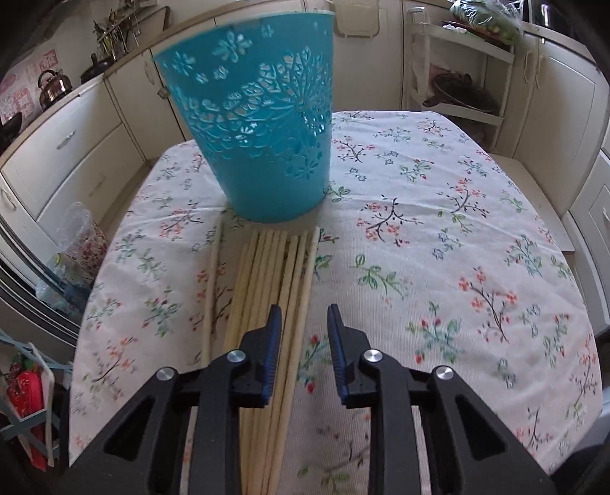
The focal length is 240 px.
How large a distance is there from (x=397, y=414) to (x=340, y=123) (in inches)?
13.28

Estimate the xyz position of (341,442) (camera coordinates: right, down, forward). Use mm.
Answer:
(20, 102, 97)

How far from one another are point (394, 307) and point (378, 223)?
0.073m

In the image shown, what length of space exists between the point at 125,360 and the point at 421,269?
0.241 metres

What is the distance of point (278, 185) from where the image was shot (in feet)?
0.539

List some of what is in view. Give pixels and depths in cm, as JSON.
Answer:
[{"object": "upright blue cut-out basket", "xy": [263, 126], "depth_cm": 12.1}, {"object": "floral tablecloth", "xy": [438, 246], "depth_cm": 16.4}]

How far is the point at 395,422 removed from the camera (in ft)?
0.155

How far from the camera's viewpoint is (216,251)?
186 mm

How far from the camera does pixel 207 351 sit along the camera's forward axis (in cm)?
13.6

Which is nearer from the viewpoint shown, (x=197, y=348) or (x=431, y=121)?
(x=197, y=348)

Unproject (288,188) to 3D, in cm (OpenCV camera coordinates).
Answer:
(-1.3, -5.0, 17.0)

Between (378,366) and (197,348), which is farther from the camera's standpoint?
(197,348)

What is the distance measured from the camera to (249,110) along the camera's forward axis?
110 mm

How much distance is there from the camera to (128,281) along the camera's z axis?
179 mm

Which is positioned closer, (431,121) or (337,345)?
(337,345)

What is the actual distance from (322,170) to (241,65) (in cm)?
11.0

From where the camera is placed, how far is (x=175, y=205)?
0.233 metres

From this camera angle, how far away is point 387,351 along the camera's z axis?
125 mm
